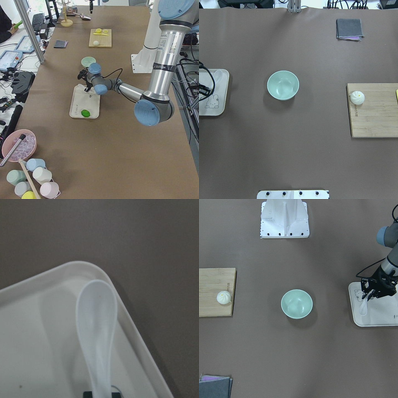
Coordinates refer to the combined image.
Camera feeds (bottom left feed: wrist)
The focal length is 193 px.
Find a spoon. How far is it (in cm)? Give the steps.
Location: (97, 324)
Edge pixels: (78, 339), (113, 339)
Size in pixels = 113 - 78 = 35 px
True size ≈ 3.4 cm
Depth = focal length · true size / size in pixels = 193 · 3.4 / 35 = 18.7 cm
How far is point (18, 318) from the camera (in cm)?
18.6
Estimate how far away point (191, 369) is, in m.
0.190
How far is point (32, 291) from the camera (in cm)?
19.3
